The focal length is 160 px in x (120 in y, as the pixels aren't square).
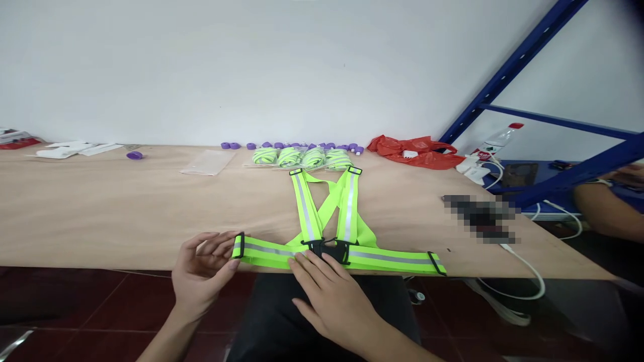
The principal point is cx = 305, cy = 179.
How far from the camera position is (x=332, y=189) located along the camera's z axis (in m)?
0.44

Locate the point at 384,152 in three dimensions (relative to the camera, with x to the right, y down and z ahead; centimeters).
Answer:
(32.9, -15.0, 64.6)

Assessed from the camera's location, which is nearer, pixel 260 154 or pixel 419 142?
pixel 260 154

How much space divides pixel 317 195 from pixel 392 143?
459 millimetres

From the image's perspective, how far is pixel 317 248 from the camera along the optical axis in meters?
0.31

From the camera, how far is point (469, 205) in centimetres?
41.2

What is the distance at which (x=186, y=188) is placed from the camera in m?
0.47

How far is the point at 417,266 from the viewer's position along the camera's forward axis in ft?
0.92

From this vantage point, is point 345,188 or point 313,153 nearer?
point 345,188

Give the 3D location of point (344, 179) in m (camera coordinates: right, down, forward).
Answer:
(0.124, -0.001, 0.485)

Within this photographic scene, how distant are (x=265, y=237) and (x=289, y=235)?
0.170 feet

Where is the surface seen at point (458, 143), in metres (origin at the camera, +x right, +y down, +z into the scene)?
(0.746, -0.228, 0.752)

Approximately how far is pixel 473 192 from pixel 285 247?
0.62 metres

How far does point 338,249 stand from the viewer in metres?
0.30

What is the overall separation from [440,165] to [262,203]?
0.67 meters

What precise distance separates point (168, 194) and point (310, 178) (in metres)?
0.41

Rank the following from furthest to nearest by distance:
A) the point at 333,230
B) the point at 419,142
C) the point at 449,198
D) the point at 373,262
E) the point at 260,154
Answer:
1. the point at 419,142
2. the point at 260,154
3. the point at 449,198
4. the point at 333,230
5. the point at 373,262

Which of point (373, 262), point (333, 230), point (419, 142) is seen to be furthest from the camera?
point (419, 142)

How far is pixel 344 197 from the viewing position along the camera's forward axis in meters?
0.42

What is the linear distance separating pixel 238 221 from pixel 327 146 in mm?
497

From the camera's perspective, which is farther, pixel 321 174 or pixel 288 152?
pixel 288 152

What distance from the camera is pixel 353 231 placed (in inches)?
12.86

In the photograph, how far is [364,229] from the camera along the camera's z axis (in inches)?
13.10
